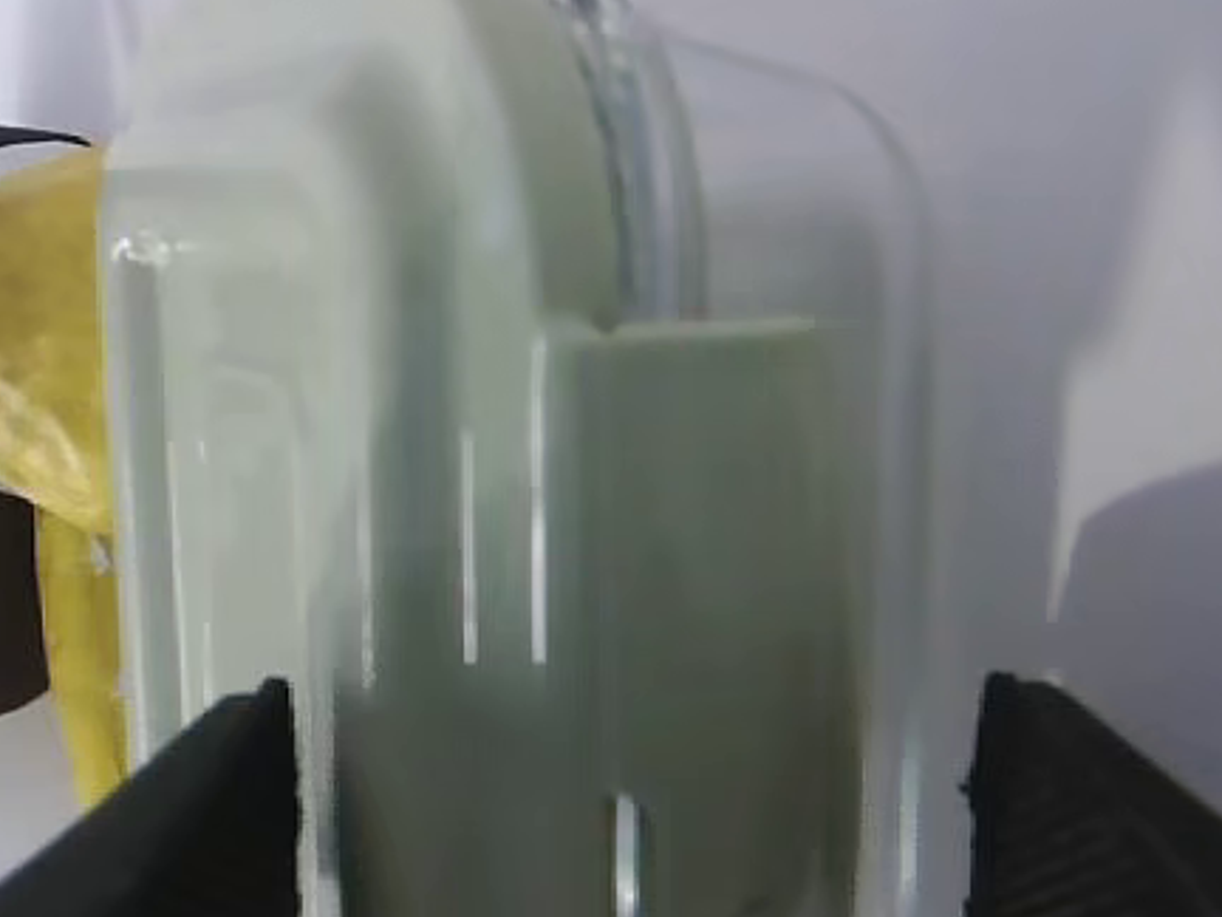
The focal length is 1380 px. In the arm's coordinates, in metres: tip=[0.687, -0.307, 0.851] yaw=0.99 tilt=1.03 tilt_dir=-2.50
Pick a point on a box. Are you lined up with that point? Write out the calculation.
Box: pixel (550, 675)
Going straight down, the gripper lands at: (626, 771)
Offset right in the image: about 0.016 m (measured in the arm's xy plane; from this camera angle, the point appears left of the landing spot)
Offset up in the image: about 0.015 m
Image right, in the arm's axes = (cos(yaw), sin(yaw)) = (cos(0.99), sin(0.99)) = (0.549, 0.836)
Image up, in the arm's axes = (-sin(yaw), cos(yaw)) = (-0.836, 0.549)
Move = offset right * image right + offset up * image up = 0.016 * (0.549, 0.836) + 0.015 * (-0.836, 0.549) = (-0.004, 0.022) m
Target = tip + move = (0.687, -0.307) + (-0.004, 0.022) = (0.683, -0.285) m
Length of the move = sqrt((-0.004)^2 + 0.022^2) = 0.022 m
Lined up (within 0.02 m)? 0.022 >= 0.02, so no
